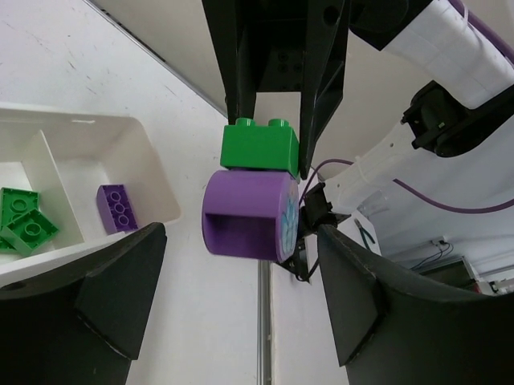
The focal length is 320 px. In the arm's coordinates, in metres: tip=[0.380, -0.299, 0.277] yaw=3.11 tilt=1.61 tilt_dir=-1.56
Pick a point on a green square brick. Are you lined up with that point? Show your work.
Green square brick: at (30, 230)
Going straight down, the gripper lands at: (239, 230)
Gap right in the image ~ -0.058 m
Gap up in the image ~ 0.087 m
Image right, in the arm's axes = (cos(yaw), sin(yaw)) = (cos(3.11), sin(3.11)) = (-1.000, 0.032)
Image up, in the arm's axes = (-sin(yaw), cos(yaw)) = (-0.032, -1.000)
Move = gap right * image right + gap up * image up = -0.058 * (-1.000, 0.032) + 0.087 * (-0.032, -1.000) = (0.055, -0.089) m
Goal = tip + move = (0.380, -0.299) + (0.055, -0.089) = (0.435, -0.388) m
Length of the move = sqrt(0.055**2 + (-0.089)**2) = 0.105 m
Lined up (within 0.02 m)? 0.105 >= 0.02, so no
